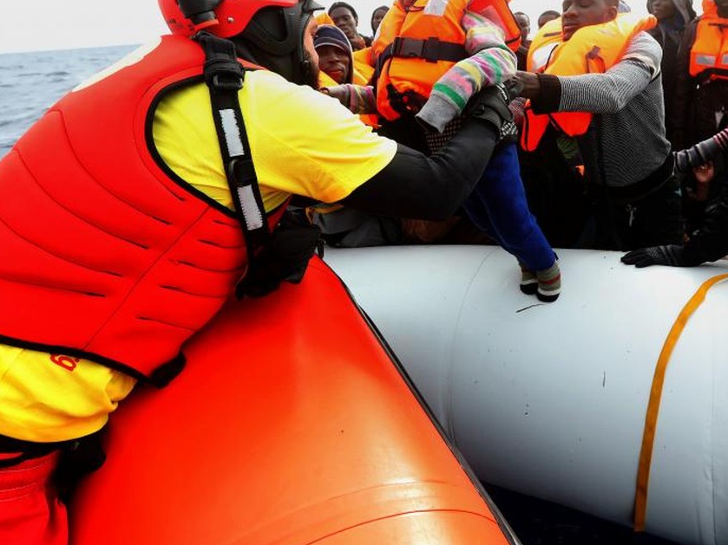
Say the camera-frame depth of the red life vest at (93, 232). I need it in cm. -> The depth is 97.3cm.
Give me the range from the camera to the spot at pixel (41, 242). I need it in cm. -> The depth is 96.5cm.
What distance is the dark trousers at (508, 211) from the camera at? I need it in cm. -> 161.2cm or so.
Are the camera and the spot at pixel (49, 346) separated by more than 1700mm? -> Nope.
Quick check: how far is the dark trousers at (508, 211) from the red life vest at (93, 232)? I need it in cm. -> About 95.0cm.
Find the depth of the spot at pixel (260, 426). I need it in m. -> 1.010m from the camera.
